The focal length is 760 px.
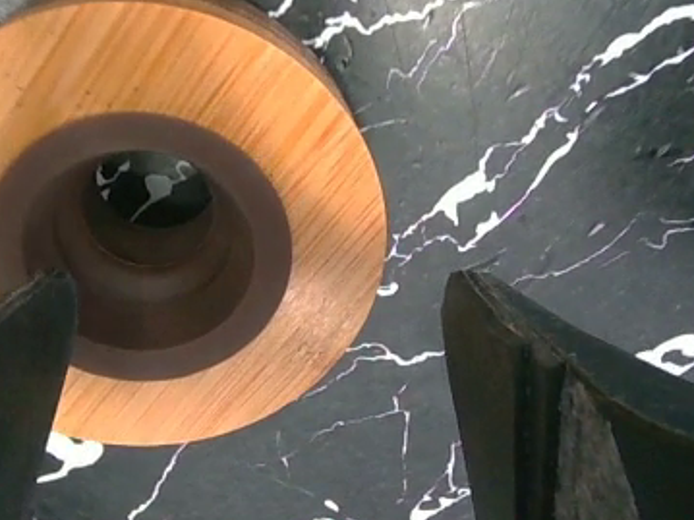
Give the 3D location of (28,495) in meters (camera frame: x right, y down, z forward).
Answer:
(-0.051, 0.038, 0.122)

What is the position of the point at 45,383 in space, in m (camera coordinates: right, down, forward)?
(-0.051, 0.021, 0.128)

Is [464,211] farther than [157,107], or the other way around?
[464,211]

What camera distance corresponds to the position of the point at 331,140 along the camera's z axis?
0.473 feet

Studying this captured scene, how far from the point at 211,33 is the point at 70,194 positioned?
0.051 metres

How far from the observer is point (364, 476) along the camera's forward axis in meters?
0.250

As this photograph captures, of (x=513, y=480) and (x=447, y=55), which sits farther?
(x=447, y=55)

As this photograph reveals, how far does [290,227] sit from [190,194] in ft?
0.163

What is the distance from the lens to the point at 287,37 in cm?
15.3

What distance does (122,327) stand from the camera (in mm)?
165

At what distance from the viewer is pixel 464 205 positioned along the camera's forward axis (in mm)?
205

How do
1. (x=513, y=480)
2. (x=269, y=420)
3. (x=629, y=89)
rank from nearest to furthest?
(x=513, y=480) → (x=629, y=89) → (x=269, y=420)

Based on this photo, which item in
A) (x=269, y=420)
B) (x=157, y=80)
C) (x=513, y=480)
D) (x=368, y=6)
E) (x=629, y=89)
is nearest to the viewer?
(x=513, y=480)

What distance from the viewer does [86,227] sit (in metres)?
0.170

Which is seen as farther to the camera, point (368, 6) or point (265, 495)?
point (265, 495)

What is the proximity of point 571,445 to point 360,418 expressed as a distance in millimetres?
153

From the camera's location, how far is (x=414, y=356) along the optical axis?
0.228 meters

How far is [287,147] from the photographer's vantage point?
0.143 m

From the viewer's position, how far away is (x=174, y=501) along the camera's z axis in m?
0.245

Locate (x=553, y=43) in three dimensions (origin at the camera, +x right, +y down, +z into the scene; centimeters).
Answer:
(5.1, -5.3, 18.6)

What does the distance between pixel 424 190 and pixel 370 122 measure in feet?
0.080

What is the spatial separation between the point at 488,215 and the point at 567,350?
0.360ft

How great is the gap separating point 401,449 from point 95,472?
0.312 ft
